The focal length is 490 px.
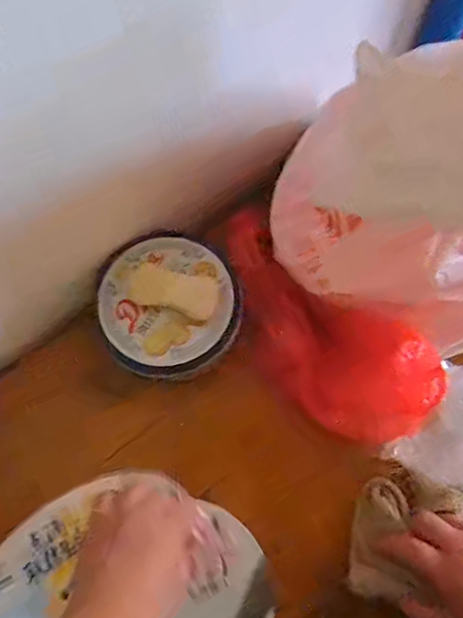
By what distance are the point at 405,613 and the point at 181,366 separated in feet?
0.947

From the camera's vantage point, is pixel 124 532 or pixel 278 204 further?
pixel 278 204

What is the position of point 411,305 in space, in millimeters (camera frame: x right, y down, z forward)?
(149, -3, 404)

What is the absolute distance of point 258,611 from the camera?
1.481ft

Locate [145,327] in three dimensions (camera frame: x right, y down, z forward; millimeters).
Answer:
(-84, 18, 474)

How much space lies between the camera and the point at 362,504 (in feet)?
1.494

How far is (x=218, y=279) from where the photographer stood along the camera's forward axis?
1.576 feet

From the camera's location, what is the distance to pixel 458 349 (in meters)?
0.504

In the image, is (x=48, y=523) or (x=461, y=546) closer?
(x=461, y=546)

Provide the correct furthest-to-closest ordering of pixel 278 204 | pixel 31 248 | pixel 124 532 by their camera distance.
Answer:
pixel 31 248, pixel 278 204, pixel 124 532

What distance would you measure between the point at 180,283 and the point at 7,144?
0.214m

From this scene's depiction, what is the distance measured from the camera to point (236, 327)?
47.5cm

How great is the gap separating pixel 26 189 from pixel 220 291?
0.726ft

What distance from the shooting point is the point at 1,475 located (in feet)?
1.667

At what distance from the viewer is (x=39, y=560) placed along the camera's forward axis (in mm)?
465

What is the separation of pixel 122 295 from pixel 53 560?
0.868 feet

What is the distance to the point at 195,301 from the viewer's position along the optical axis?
477 mm

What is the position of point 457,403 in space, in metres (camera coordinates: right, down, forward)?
(0.223, 0.093, 0.479)

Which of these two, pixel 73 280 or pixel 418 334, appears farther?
pixel 73 280

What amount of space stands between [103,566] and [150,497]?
63 millimetres

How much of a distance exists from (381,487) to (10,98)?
518mm

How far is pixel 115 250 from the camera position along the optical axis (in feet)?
1.741

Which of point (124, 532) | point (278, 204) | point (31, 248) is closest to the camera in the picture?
point (124, 532)
